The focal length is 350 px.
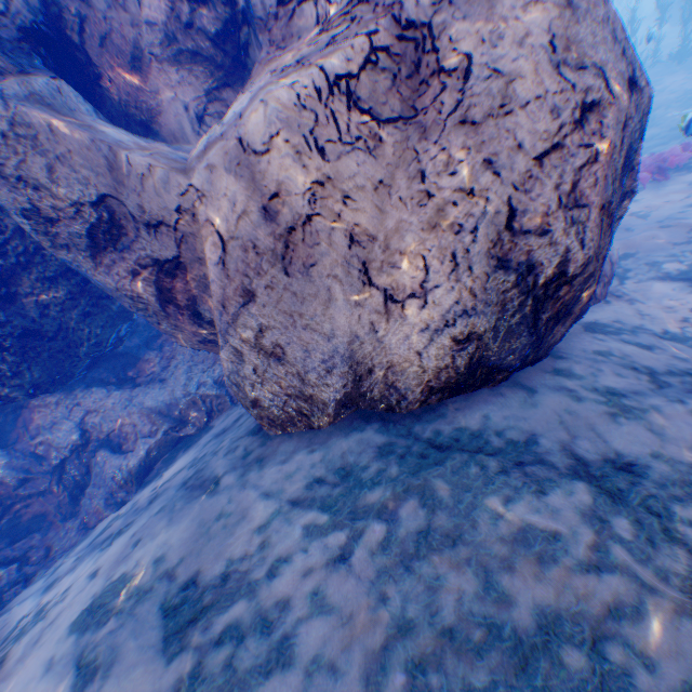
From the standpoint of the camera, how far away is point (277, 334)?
10.1ft

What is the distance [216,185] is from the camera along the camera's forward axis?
307 cm

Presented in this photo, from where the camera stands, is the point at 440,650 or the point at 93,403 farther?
the point at 93,403

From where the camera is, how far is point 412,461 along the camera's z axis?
2.55 metres

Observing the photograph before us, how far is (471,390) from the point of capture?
9.80 feet

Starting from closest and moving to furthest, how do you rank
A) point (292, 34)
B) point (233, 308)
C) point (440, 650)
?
1. point (440, 650)
2. point (233, 308)
3. point (292, 34)

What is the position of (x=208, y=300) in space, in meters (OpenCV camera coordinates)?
(-1.54, -0.51, 3.87)

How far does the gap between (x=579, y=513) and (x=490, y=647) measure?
0.95 m

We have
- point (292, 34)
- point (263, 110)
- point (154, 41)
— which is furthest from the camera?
point (154, 41)

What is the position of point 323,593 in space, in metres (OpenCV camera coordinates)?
(-0.13, 1.41, 1.97)

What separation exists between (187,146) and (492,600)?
18.7 feet

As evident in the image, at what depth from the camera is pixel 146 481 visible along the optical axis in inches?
208

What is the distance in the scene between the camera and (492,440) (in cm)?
260

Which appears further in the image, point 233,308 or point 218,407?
point 218,407

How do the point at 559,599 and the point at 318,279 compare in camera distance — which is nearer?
the point at 559,599

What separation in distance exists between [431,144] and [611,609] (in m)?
3.15

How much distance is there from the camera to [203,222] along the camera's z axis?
3236 millimetres

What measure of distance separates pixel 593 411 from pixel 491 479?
43.6 inches

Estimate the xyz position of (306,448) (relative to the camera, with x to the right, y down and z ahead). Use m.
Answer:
(-0.33, 0.87, 2.93)

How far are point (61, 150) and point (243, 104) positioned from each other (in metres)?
1.82

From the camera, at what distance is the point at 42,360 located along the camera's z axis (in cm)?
480

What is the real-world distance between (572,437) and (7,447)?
25.0 ft

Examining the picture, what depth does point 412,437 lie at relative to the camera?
273 centimetres
